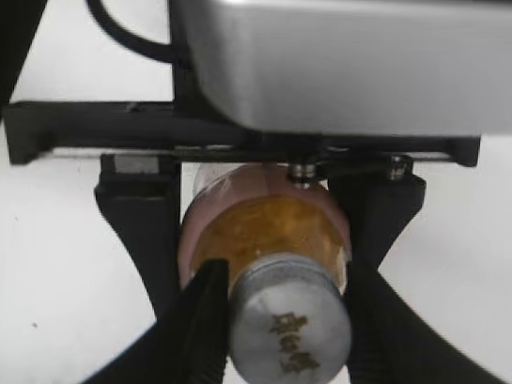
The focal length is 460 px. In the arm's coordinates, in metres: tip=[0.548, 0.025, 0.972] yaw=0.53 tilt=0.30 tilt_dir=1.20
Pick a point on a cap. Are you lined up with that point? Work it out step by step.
Cap: pixel (289, 337)
Spot straight below the gripper: (290, 298)
Error right in the picture: about -0.006 m
Error up in the picture: about 0.002 m
Picture right, in the arm's axes = (cos(yaw), sin(yaw)) = (cos(0.53), sin(0.53)) = (0.863, 0.506)
Picture up, in the arm's axes = (-sin(yaw), cos(yaw)) = (-0.506, 0.863)
Move = error right * picture right + error up * picture up = -0.006 * (0.863, 0.506) + 0.002 * (-0.506, 0.863) = (-0.006, -0.001) m
Goal = tip + move = (0.548, 0.025) + (-0.006, -0.001) = (0.542, 0.024) m
Distance to move = sqrt((-0.006)^2 + (-0.001)^2) = 0.006 m
Lined up (within 0.02 m)? 0.006 < 0.02, so yes
